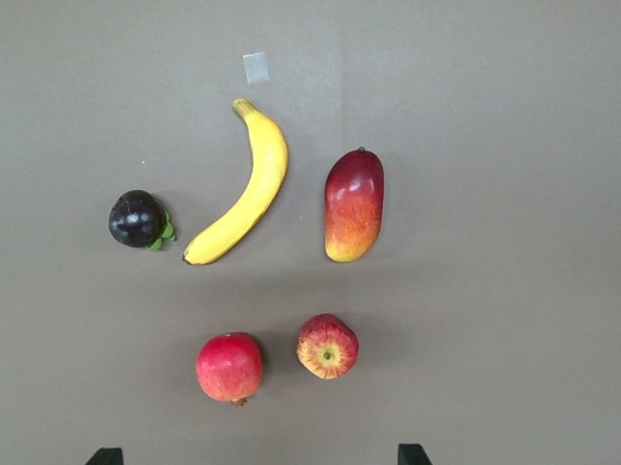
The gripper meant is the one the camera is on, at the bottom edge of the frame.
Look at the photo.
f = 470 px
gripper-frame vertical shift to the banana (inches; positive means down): -3.5
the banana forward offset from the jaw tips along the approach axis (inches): 13.9
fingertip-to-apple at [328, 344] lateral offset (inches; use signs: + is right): +1.9
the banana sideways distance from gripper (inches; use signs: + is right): -2.3
